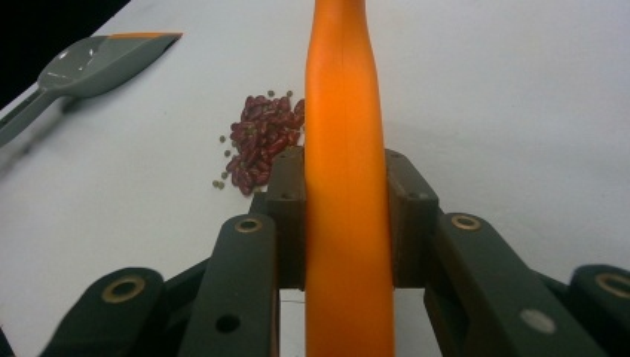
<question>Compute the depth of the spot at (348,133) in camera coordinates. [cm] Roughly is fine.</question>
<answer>7</answer>
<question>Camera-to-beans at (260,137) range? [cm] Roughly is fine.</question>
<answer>25</answer>
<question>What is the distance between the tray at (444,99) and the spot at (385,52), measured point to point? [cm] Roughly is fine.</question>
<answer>not in the image</answer>
